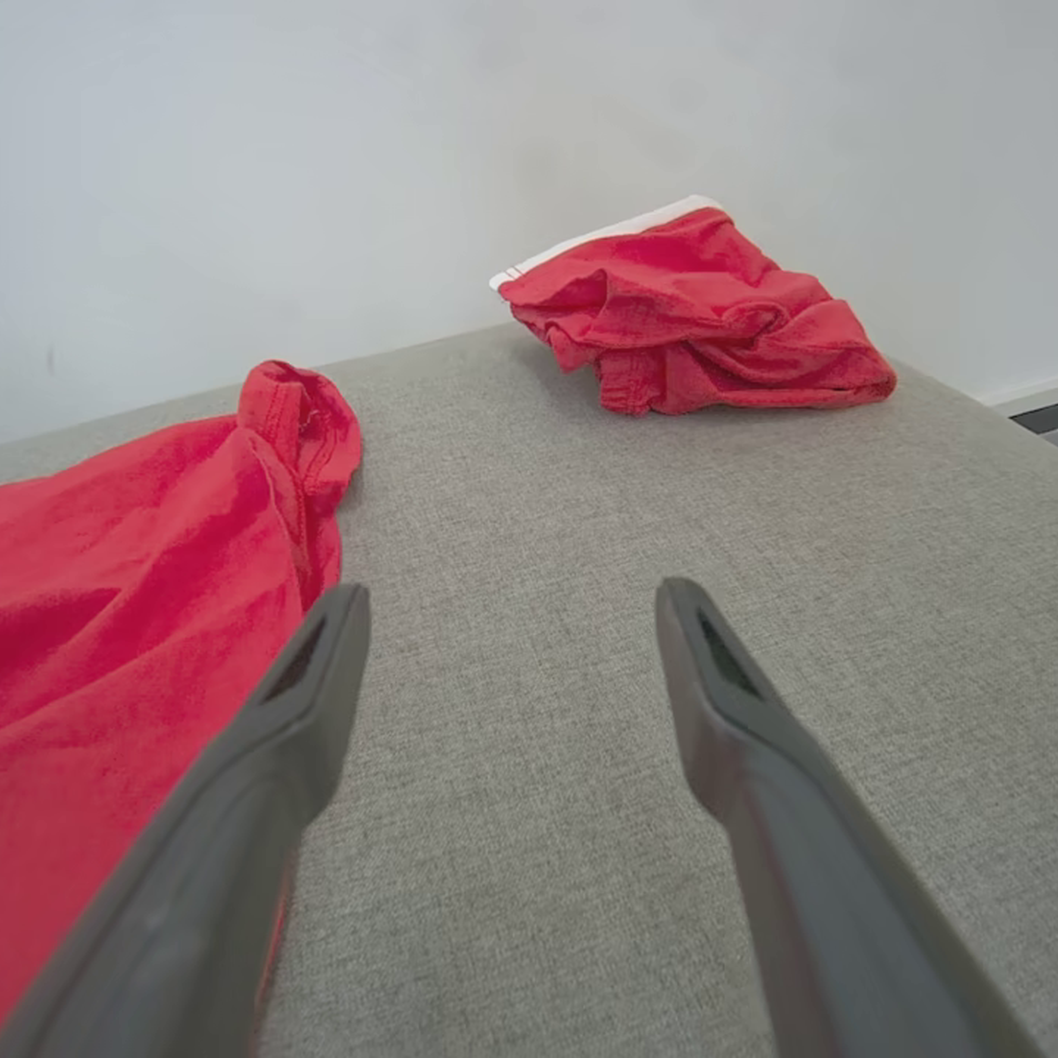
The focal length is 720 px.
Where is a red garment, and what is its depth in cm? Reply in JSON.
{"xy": [657, 299], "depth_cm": 28.1}
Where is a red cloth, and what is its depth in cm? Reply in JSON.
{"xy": [37, 626], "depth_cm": 22.3}
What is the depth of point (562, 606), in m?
0.237
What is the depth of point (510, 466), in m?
0.305
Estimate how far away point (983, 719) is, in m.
0.195
